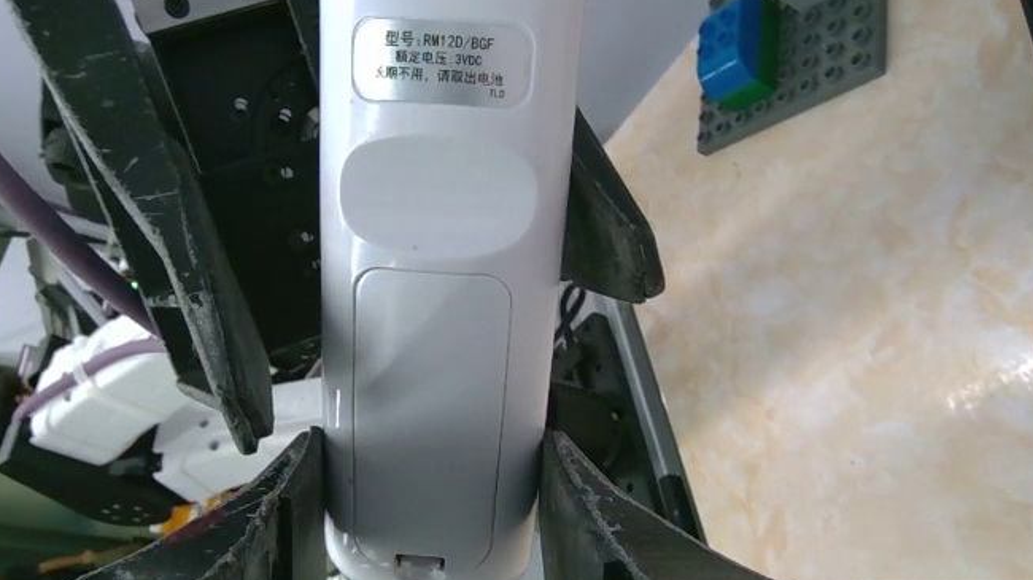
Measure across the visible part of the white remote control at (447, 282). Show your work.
Real size ≈ 4.2 cm
Endpoints: (323, 282), (558, 282)
Apparent size = 558 − 323 = 235 px
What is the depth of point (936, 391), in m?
0.314
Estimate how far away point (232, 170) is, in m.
0.175
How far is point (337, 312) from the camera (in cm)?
12.4
